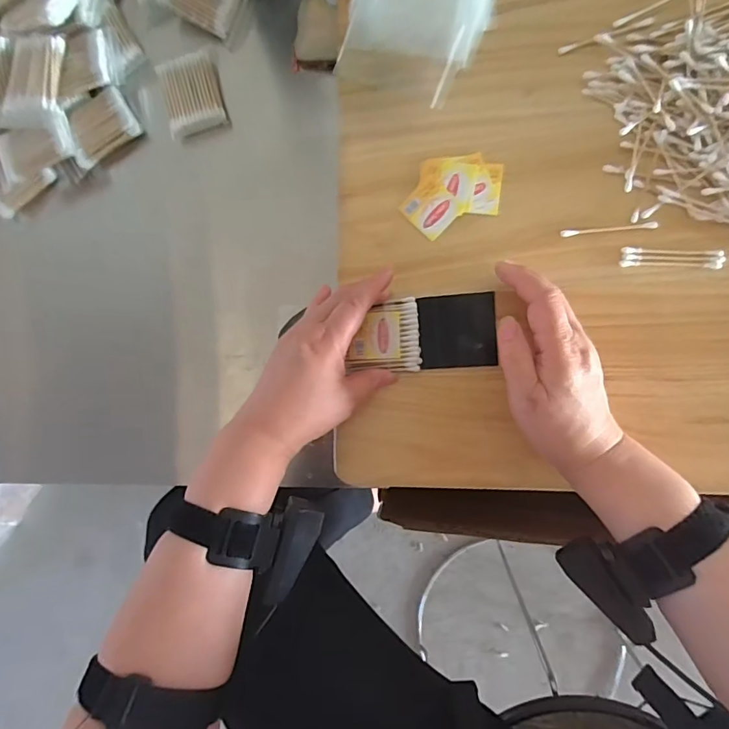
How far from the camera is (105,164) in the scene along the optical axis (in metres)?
0.517

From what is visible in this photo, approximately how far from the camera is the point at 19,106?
0.462 metres

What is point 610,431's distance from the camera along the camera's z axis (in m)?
0.327

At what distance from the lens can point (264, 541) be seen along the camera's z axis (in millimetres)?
335

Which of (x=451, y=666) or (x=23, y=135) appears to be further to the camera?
(x=451, y=666)

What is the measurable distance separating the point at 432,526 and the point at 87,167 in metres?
0.519

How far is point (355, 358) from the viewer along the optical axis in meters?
0.399

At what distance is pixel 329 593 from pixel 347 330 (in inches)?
13.21

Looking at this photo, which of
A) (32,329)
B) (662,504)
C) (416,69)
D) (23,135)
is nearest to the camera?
(662,504)

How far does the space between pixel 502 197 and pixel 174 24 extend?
0.412 meters

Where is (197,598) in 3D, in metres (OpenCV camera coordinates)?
(-0.102, 0.143, 0.291)

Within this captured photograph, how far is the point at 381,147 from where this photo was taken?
411 millimetres

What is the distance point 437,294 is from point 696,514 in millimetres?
233

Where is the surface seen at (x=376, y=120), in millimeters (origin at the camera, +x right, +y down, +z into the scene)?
(10, -211, 413)

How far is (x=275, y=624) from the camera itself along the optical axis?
1.540 ft

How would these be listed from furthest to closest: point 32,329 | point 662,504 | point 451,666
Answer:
point 451,666
point 32,329
point 662,504

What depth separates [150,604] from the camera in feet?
0.954

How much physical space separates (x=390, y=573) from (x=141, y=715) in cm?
66.8

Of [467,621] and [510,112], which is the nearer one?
[510,112]

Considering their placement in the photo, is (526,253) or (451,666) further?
(451,666)

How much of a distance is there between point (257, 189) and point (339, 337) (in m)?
0.295

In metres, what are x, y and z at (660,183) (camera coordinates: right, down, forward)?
(0.232, -0.142, 0.374)

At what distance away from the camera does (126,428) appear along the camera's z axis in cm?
65.4
